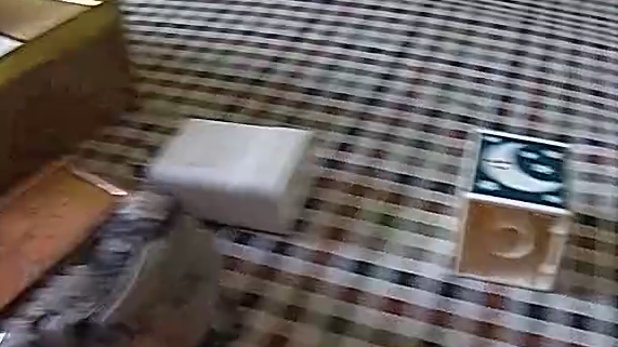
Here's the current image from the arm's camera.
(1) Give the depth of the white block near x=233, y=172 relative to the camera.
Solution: 210 mm
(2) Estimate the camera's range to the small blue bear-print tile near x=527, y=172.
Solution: 191 mm
